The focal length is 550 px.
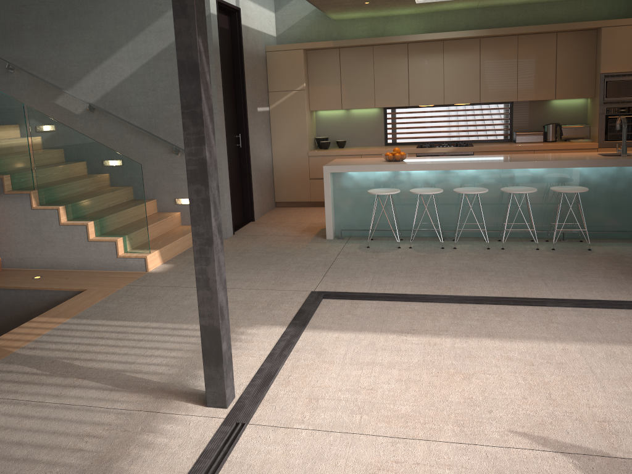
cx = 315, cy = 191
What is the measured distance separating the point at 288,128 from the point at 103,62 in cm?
291

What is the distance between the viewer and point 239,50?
24.7ft

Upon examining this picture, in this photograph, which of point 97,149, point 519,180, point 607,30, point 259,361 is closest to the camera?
point 259,361

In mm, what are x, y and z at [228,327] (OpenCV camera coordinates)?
(-487, 754, 3021)

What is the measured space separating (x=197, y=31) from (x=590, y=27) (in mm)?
6611

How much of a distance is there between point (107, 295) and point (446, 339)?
3.05 metres

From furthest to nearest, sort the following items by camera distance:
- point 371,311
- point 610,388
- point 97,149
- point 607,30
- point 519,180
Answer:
point 607,30 → point 519,180 → point 97,149 → point 371,311 → point 610,388

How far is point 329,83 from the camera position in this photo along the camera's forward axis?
28.2 ft

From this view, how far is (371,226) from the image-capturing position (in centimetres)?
631

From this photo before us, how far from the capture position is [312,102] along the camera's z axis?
8.71 m

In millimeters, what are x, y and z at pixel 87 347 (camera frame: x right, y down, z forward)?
(-1625, 1113, 3876)

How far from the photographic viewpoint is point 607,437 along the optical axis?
8.60 feet

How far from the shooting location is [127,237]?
574 cm

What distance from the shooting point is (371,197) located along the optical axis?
661 centimetres

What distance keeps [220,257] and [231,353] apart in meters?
0.57

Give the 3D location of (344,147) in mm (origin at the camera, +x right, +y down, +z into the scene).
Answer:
(474, -717, 9006)

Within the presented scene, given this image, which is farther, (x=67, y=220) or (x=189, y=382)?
(x=67, y=220)

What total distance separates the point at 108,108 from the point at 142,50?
893 mm

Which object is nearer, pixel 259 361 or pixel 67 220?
pixel 259 361

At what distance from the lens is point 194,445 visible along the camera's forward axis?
8.81 ft

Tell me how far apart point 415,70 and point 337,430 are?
6.44 metres

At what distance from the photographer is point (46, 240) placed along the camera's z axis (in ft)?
19.3

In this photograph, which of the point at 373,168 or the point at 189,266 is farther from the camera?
the point at 373,168
